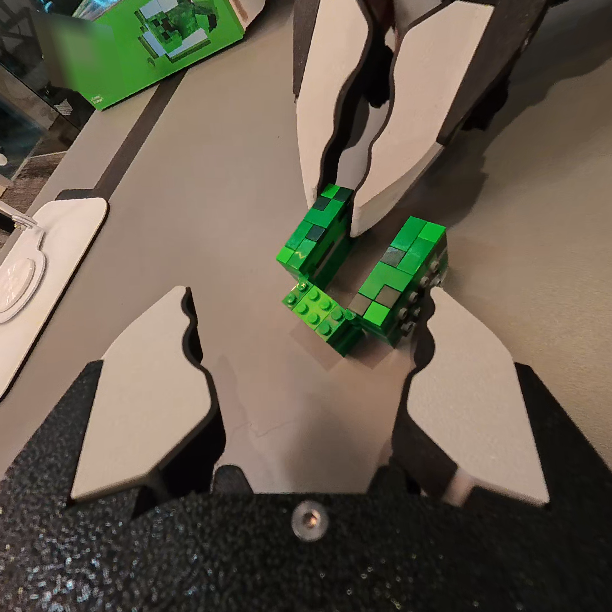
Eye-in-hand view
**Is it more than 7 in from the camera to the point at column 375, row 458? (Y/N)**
N

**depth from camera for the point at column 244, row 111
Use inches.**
approx. 11.2 in

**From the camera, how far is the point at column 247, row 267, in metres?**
approx. 0.205 m

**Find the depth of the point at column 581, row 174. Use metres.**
approx. 0.139 m

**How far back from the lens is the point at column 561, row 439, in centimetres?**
approx. 6.6 cm

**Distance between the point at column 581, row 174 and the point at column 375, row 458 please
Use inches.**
approx. 6.1 in

